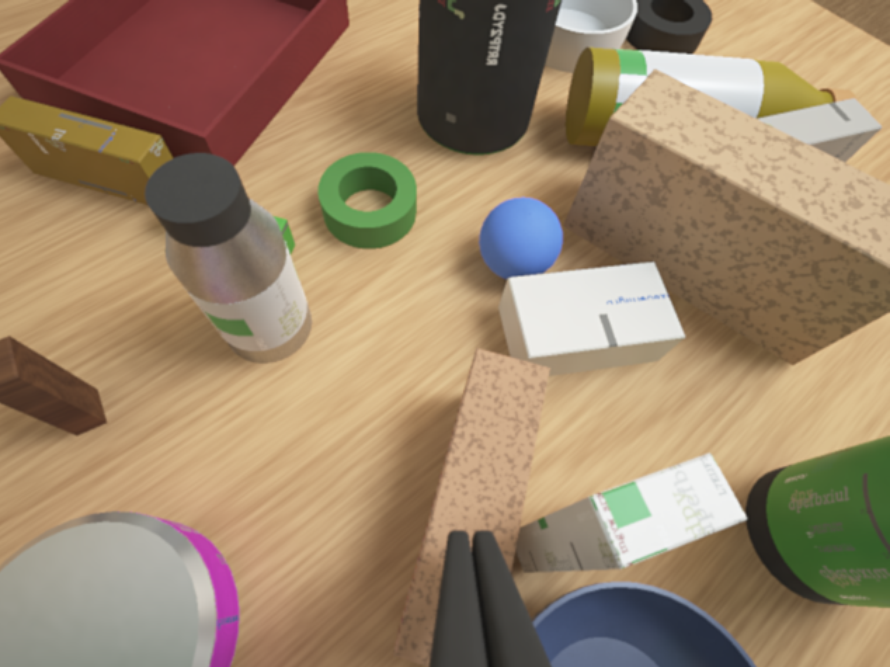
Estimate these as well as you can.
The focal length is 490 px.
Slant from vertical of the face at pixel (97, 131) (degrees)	90 degrees
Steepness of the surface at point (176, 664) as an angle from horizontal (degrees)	0 degrees
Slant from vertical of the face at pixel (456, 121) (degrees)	0 degrees
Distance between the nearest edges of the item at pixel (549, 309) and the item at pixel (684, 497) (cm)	6.3cm
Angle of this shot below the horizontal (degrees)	63 degrees
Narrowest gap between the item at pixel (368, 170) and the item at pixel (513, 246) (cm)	4.0cm
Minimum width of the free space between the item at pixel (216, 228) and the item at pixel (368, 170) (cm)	4.0cm
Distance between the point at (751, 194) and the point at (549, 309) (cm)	9.5cm
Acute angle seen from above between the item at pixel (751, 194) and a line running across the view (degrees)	37 degrees
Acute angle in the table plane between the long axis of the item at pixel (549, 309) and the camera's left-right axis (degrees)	10 degrees
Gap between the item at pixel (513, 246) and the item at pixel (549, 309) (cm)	0.6cm
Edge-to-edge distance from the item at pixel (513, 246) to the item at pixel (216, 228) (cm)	9.2cm
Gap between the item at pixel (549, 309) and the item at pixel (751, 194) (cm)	1.4cm
